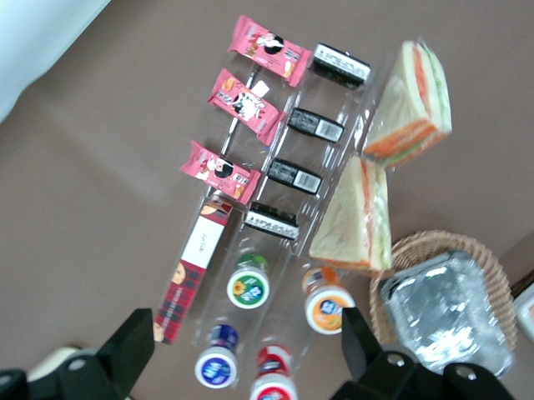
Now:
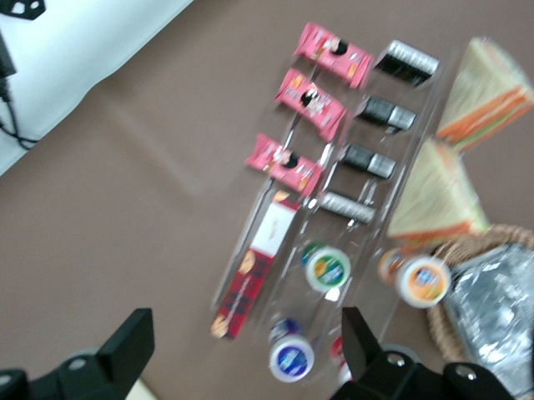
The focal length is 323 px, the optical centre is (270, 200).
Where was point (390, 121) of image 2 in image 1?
[317, 134]
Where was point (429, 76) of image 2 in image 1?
[362, 82]
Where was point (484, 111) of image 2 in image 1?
[400, 135]
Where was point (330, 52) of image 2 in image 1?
[265, 49]
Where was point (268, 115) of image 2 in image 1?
[208, 115]
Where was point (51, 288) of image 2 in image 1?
[9, 288]
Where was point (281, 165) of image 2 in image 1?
[214, 174]
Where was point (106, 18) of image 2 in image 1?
[18, 18]
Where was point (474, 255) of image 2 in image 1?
[422, 259]
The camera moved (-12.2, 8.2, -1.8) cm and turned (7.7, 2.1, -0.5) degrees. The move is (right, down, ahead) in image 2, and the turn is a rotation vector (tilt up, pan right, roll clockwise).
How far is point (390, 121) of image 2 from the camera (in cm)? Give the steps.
In image 1: (317, 134)
Lens distortion: small
Corrected for the turn = (317, 134) rotated by (-7.7, -2.1, 0.5) degrees = (305, 179)
Shift in x = 305 - 390 = -85 px
Pixels from centre = 305 - 270 = 35 px
Depth = (focal length * move right - pixels from centre * move ahead) / shift = (323 * (-12.2) - 35 * (-1.8)) / (-85) = (-3940.6 - (-63)) / (-85) = -3877.6 / (-85) = 45.6 cm
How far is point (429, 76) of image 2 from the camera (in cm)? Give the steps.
In image 1: (362, 82)
Lens distortion: small
Corrected for the turn = (362, 82) rotated by (-7.7, -2.1, 0.5) degrees = (347, 131)
Shift in x = 347 - 429 = -82 px
Pixels from centre = 347 - 270 = 77 px
Depth = (focal length * move right - pixels from centre * move ahead) / shift = (323 * (-12.2) - 77 * (-1.8)) / (-82) = (-3940.6 - (-138.6)) / (-82) = -3802 / (-82) = 46.4 cm
